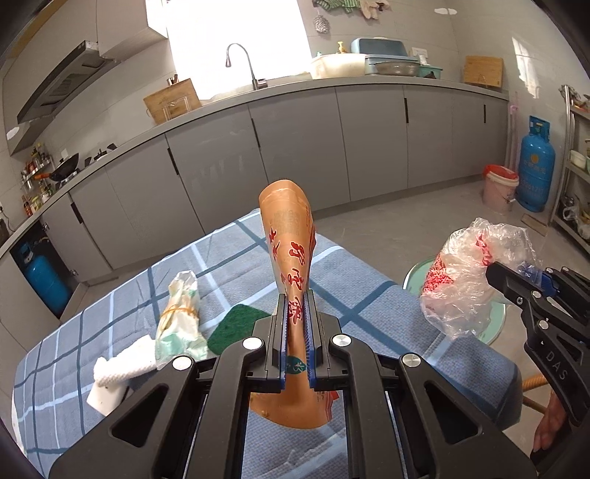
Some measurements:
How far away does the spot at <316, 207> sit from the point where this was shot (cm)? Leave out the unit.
127
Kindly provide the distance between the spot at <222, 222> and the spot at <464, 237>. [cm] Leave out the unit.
120
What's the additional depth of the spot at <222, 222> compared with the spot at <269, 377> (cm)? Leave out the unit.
115
